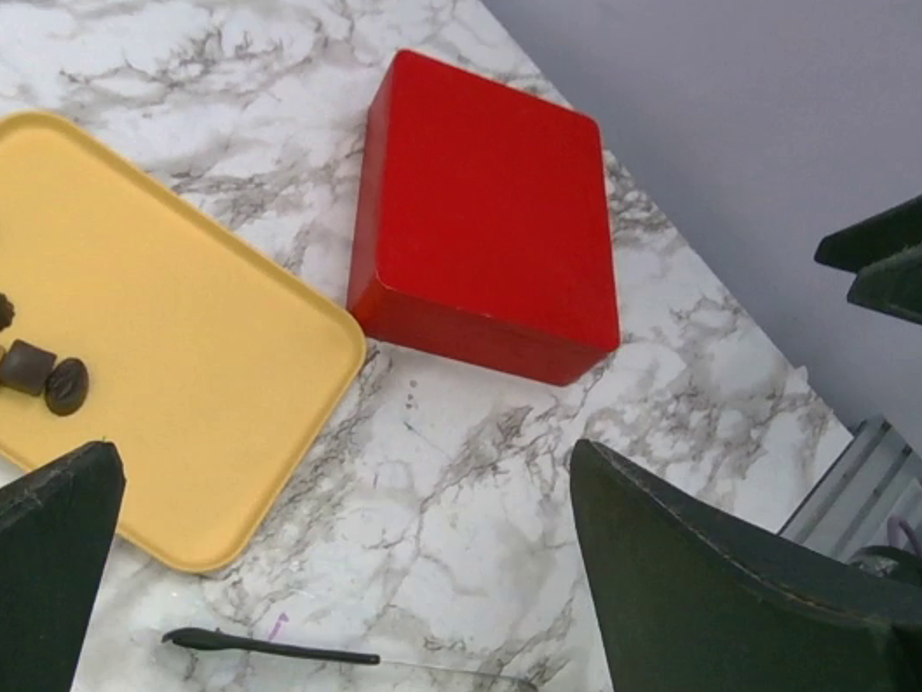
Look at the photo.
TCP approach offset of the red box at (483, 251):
34 centimetres
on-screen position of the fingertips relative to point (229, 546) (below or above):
Above
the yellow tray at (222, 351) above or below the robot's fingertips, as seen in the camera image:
Above
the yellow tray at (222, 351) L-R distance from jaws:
Left by 10 centimetres
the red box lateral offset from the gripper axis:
Right by 9 centimetres
